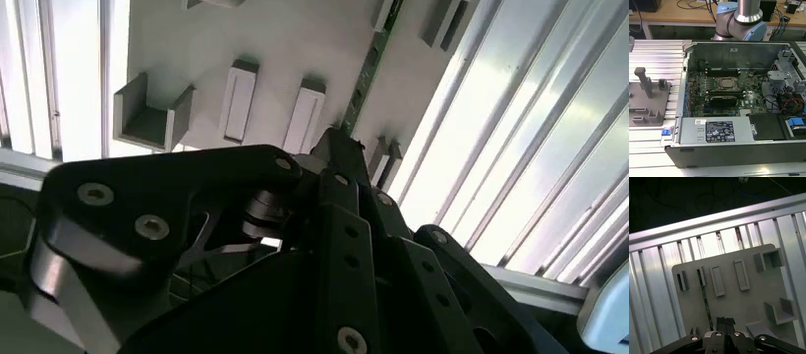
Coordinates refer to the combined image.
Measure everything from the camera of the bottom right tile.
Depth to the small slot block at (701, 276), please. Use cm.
Looks like 26.0 centimetres.
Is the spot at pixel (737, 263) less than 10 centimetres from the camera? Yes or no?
No
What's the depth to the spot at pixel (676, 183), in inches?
The depth is 45.3 inches.
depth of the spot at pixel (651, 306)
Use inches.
I'd estimate 11.1 inches.
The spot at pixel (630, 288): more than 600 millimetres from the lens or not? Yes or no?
No
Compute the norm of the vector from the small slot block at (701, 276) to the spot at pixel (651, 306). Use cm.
Around 12.3 centimetres.
